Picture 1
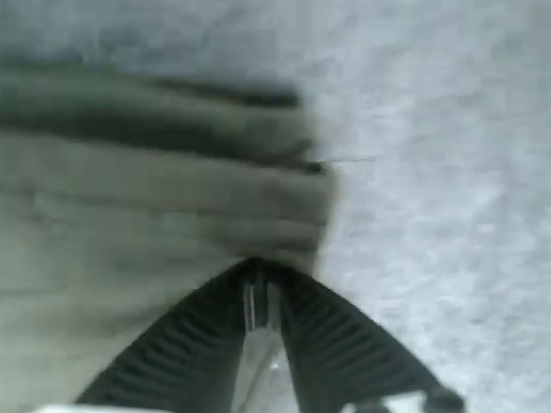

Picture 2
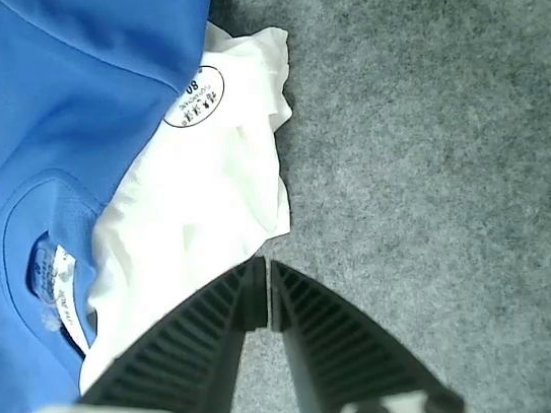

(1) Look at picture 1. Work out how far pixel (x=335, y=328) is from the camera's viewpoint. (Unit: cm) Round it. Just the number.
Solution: 10
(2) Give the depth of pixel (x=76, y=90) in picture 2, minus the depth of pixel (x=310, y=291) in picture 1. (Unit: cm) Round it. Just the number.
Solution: 7
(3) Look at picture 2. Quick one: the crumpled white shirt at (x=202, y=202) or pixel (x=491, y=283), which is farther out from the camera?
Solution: pixel (x=491, y=283)
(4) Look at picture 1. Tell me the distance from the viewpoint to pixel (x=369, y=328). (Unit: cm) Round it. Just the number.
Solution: 10
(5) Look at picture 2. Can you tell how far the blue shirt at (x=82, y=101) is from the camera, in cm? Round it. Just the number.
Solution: 19
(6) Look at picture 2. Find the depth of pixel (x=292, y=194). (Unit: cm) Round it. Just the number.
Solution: 23
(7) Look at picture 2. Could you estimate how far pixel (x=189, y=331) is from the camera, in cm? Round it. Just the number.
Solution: 10
